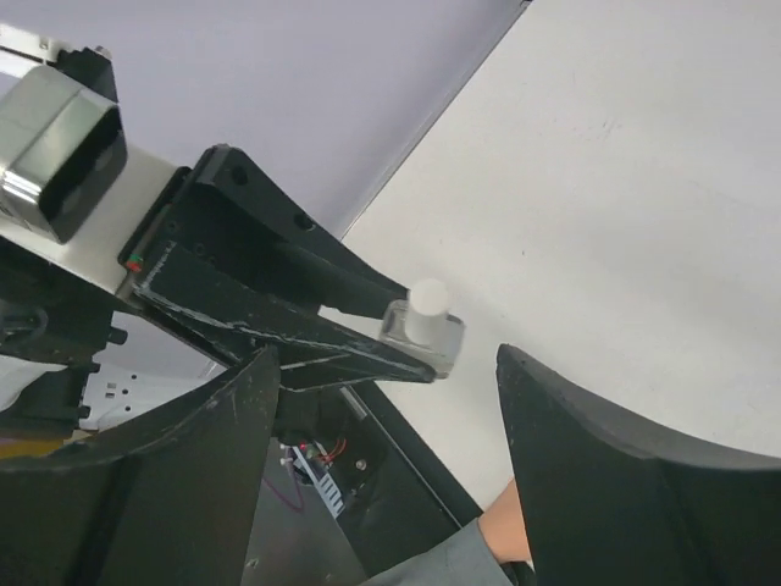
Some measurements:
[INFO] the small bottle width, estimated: 3.3 cm
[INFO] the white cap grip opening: 1.5 cm
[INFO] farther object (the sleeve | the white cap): the sleeve
